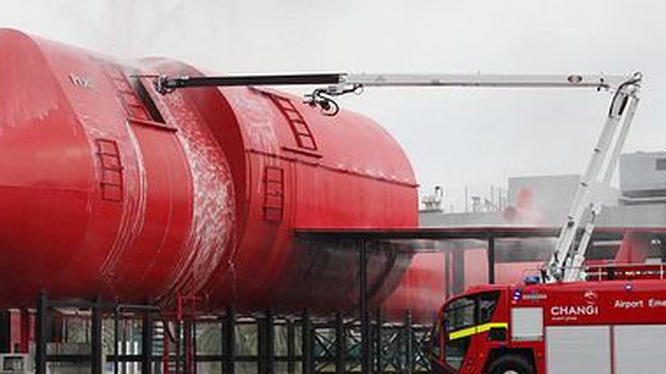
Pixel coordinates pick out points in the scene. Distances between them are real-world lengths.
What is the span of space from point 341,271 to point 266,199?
5.20 meters

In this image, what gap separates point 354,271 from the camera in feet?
131

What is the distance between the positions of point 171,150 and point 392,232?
629 centimetres

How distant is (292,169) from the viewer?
3592 centimetres

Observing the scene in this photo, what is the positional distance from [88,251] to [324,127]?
10.9 m

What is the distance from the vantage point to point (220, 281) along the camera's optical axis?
34622 mm

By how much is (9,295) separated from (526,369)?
10431 millimetres

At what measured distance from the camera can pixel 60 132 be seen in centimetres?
2908

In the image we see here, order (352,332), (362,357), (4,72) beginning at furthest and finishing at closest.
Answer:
(352,332) > (362,357) > (4,72)

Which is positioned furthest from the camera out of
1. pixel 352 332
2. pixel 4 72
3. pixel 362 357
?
pixel 352 332

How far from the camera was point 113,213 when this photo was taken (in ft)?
97.9

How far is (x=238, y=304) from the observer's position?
36.2 m

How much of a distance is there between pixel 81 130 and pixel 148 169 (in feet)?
6.69

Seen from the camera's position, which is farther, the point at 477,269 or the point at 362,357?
the point at 477,269

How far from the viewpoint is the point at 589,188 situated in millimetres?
35872

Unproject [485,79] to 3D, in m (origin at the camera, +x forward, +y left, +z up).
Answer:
(37.71, -3.83, 2.68)

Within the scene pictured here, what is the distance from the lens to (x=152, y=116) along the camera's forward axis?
32743mm

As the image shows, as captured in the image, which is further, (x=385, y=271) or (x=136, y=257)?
(x=385, y=271)

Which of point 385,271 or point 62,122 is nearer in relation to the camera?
point 62,122

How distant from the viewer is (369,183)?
40.5 m

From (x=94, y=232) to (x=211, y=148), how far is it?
5115mm

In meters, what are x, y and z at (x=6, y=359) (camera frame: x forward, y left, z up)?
(30.06, 6.57, -3.46)

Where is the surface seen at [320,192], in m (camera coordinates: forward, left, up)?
(37.38, 0.31, -0.13)
